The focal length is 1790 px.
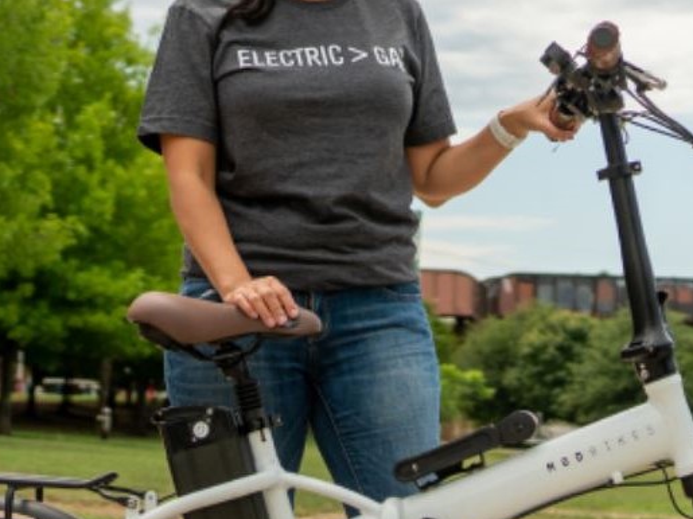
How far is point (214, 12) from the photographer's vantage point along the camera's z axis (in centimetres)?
353

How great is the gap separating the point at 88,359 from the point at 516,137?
4078 cm

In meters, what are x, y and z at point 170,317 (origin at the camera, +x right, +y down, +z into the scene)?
(-0.32, 0.11, 3.22)

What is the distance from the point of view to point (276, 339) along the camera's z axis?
346 centimetres

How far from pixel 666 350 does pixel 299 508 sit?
2.77ft

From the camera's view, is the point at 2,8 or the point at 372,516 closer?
the point at 372,516

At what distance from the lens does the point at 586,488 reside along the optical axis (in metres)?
3.24

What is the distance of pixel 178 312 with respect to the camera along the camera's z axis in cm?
322

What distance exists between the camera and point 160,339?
3.32 metres

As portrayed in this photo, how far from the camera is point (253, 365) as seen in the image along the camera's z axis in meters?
3.54

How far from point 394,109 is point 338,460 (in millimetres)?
724

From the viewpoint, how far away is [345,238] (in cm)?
351

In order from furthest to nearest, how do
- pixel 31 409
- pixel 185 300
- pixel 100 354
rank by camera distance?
pixel 31 409 > pixel 100 354 > pixel 185 300

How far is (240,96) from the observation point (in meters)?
3.48

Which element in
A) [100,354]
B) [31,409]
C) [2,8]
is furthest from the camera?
[31,409]

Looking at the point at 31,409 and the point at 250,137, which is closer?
the point at 250,137

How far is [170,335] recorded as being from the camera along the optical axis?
3.26m

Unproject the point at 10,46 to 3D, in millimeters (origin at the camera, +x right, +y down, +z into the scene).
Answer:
(-5392, -3418, 28634)

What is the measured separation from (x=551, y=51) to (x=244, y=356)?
0.81 meters

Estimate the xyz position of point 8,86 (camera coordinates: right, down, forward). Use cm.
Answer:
(-541, -277, 2862)

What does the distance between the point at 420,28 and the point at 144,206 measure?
33.6m

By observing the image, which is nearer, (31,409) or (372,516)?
(372,516)

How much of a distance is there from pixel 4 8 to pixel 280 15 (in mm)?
26019
